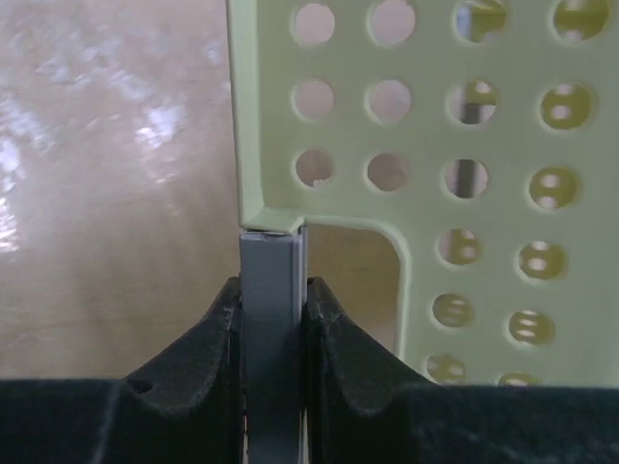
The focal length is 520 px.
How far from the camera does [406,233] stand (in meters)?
0.109

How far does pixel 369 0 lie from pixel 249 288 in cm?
6.3

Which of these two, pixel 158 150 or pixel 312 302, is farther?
pixel 158 150

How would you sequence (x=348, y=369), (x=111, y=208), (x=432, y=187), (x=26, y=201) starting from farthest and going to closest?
1. (x=111, y=208)
2. (x=26, y=201)
3. (x=432, y=187)
4. (x=348, y=369)

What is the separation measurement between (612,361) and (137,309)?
8.94 inches

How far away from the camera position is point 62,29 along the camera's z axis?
28.0cm

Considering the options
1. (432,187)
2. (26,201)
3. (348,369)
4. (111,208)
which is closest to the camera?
(348,369)

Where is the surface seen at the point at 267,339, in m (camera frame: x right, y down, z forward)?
(-0.010, 0.024, 0.114)

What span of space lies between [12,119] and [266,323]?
21.7 cm

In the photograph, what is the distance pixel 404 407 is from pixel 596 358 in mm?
88

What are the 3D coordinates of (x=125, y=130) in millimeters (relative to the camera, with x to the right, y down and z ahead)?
(-105, -58, 289)

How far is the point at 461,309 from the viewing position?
11.3cm

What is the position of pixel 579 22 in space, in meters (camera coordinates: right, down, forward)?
(0.046, -0.036, 0.091)

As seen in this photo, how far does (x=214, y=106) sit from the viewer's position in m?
0.323

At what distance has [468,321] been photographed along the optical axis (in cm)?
11.1

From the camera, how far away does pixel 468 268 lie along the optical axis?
0.107 metres

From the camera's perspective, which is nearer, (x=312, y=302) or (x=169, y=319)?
(x=312, y=302)

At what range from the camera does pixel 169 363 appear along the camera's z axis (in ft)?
0.274

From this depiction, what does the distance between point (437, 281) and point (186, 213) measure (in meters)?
0.215

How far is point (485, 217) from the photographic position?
10.3 centimetres

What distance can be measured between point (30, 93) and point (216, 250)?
0.429ft

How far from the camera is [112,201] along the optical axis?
277 millimetres
